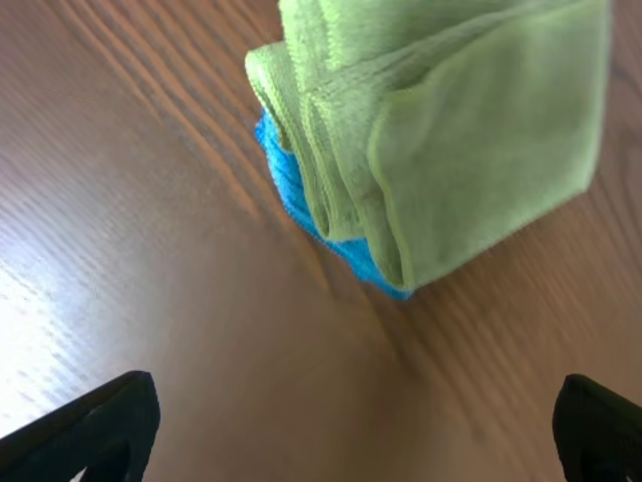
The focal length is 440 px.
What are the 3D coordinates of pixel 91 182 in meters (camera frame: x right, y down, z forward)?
(-0.120, -0.031, 0.236)

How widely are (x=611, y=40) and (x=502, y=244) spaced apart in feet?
0.581

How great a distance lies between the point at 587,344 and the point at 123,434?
1.202 feet

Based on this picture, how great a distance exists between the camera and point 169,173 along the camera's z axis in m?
0.245

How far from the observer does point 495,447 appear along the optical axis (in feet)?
1.081

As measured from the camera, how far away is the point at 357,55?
0.181m

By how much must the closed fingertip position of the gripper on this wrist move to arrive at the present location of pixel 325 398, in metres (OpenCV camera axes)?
(-0.003, 0.070, 0.192)

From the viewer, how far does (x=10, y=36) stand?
0.719ft

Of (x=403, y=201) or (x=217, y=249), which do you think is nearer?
(x=403, y=201)

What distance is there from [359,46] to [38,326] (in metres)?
0.216

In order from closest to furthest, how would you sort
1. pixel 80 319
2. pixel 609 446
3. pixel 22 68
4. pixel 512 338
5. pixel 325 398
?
pixel 609 446 → pixel 22 68 → pixel 80 319 → pixel 325 398 → pixel 512 338

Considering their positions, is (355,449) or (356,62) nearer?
(356,62)

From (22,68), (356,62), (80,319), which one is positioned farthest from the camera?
(80,319)

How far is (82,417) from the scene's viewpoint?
0.243 feet

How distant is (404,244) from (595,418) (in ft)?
0.429

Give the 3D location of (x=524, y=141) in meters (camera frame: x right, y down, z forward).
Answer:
(0.101, -0.049, 0.208)

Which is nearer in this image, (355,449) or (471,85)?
(471,85)

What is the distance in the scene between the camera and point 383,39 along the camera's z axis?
0.595 feet

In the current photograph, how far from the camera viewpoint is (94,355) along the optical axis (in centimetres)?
24.8

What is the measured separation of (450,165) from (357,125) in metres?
0.051

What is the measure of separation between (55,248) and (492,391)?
30.4 cm

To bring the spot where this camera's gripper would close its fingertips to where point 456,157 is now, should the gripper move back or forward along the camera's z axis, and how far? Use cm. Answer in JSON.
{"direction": "forward", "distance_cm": 10.0}

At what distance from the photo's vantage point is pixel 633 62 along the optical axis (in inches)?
12.50

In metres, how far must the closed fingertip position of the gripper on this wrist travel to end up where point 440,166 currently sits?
0.129

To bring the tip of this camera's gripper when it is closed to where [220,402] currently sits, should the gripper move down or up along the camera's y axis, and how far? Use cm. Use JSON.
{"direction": "down", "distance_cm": 6.4}

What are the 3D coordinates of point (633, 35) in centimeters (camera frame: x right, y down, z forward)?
(24.1, -15.9, 31.5)

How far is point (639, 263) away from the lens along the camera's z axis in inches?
13.58
